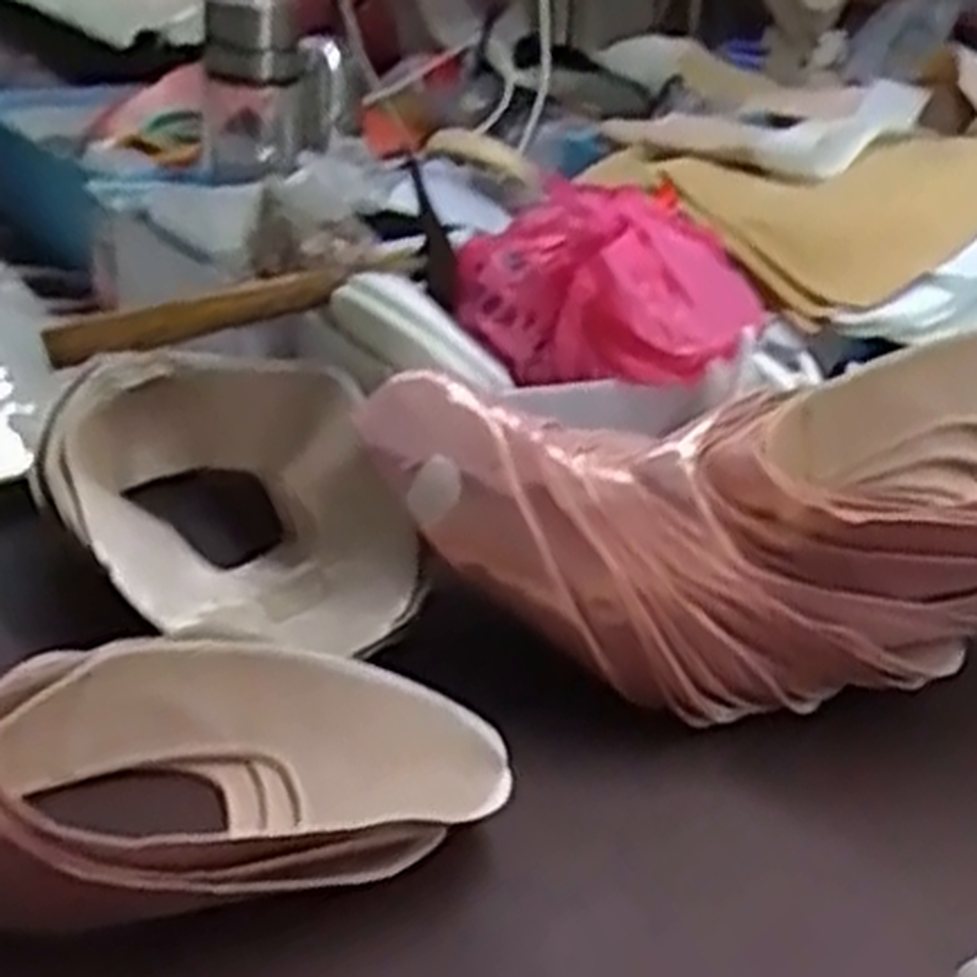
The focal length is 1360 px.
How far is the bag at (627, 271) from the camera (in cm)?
81.2
